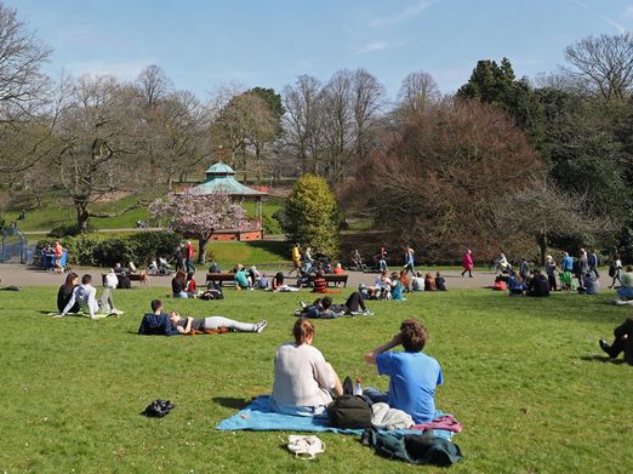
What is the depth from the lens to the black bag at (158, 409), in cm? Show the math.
Edge pixels: (145, 407), (173, 409)
True span across the view ≈ 33.2 cm
Span in pixels = √((173 - 145)² + (409 - 407)²) = 28 px
Focal length ≈ 740 px
Distance = focal length · true span / span in pixels = 740 · 33.2 / 28 = 877.4 cm
